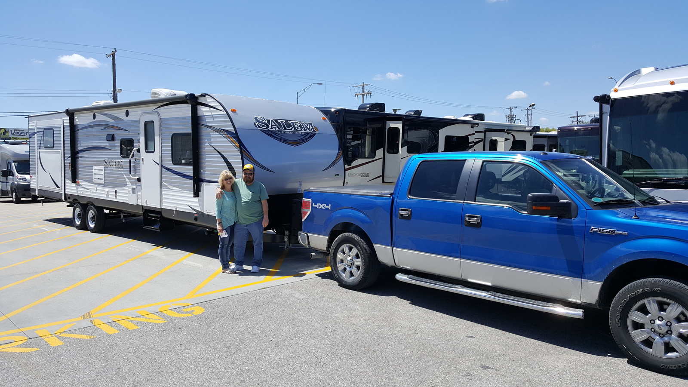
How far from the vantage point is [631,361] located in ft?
14.6

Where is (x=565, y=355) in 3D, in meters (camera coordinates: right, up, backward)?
(2.12, -1.55, -4.70)

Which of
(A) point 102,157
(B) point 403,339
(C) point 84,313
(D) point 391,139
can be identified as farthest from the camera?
(D) point 391,139

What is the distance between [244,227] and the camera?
8.12 metres

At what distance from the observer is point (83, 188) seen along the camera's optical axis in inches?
493

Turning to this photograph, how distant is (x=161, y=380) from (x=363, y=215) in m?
3.40

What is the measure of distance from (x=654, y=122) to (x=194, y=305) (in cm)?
695

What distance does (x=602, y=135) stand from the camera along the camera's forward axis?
25.4 feet

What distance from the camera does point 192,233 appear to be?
12.7 metres

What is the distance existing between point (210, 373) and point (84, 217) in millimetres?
10359

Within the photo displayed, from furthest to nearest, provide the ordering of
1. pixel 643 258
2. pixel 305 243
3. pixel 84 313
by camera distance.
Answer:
pixel 305 243
pixel 84 313
pixel 643 258

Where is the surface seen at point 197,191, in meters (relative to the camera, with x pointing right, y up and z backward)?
(-2.74, 0.04, -9.20)

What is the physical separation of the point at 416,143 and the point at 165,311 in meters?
10.2

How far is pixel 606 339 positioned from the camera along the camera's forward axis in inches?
202

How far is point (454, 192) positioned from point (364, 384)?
101 inches

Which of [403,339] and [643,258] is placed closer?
[643,258]

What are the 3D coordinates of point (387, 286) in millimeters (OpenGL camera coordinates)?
(644, -1368, -7262)

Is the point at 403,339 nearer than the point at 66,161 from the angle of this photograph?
Yes

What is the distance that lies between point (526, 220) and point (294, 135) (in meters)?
5.58

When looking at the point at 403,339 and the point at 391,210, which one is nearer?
the point at 403,339

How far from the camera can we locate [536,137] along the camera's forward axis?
22.8 metres

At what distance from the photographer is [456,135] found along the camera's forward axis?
54.3ft

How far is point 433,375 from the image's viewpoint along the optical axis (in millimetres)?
4254
